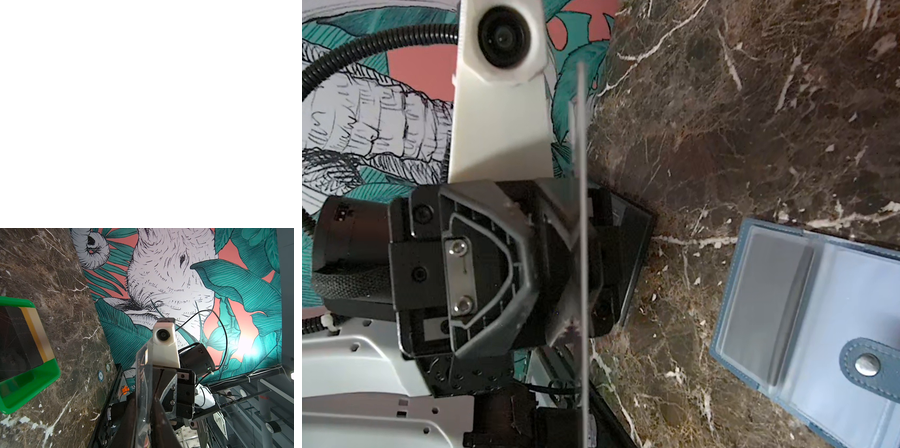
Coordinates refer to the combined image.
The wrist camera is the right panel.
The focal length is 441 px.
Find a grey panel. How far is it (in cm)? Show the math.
Location: (764, 306)
Edges: (742, 372), (781, 231)
Size in pixels = √((781 - 742)² + (372 - 231)²) = 146 px
True size ≈ 9.4 cm
Distance = focal length · true size / size in pixels = 441 · 9.4 / 146 = 28.4 cm
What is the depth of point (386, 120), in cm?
66.1
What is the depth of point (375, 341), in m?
0.296
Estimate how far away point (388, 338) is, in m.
0.297
